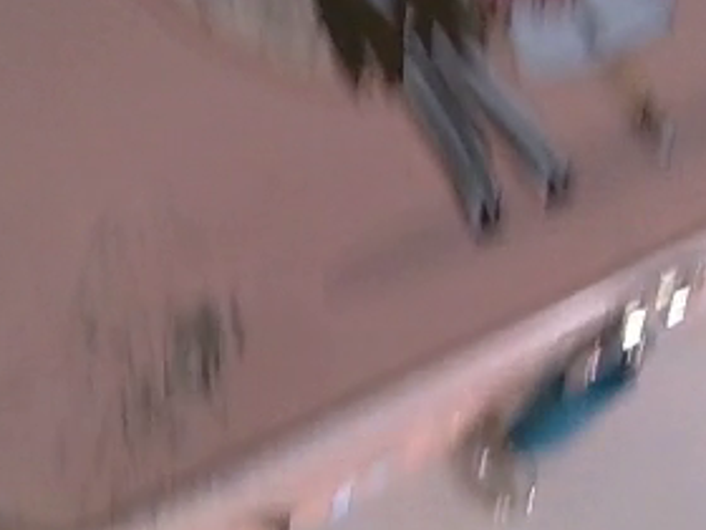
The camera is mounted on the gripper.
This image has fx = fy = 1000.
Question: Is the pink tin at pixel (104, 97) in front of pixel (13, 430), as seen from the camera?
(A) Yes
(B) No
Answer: (B)

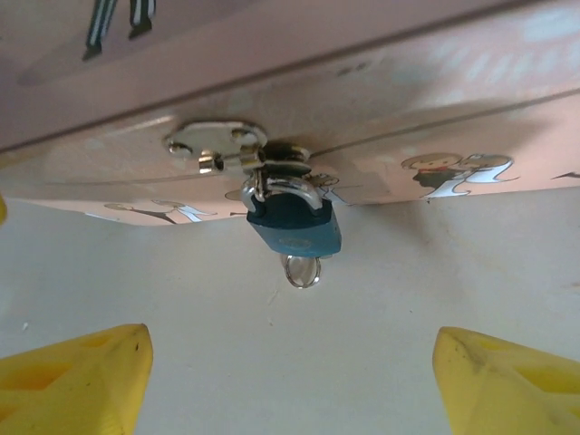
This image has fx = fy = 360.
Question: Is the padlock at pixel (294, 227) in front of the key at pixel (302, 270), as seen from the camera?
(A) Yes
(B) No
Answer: (A)

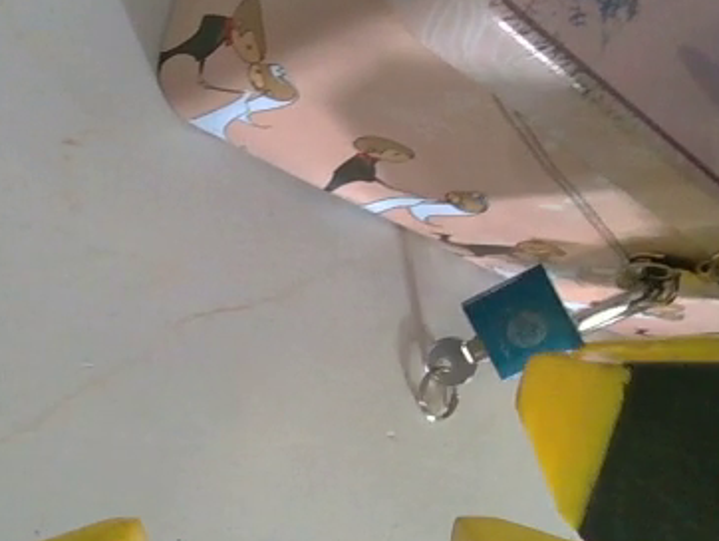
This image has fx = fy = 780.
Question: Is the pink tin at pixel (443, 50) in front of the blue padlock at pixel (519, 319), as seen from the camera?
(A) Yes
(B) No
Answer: (A)

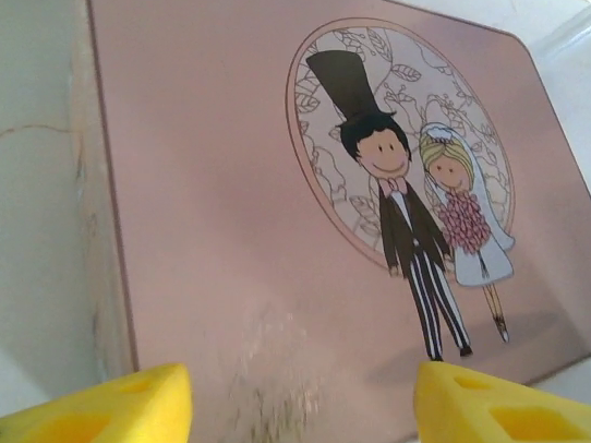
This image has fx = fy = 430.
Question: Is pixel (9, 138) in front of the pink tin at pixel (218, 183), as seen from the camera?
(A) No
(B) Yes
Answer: (A)

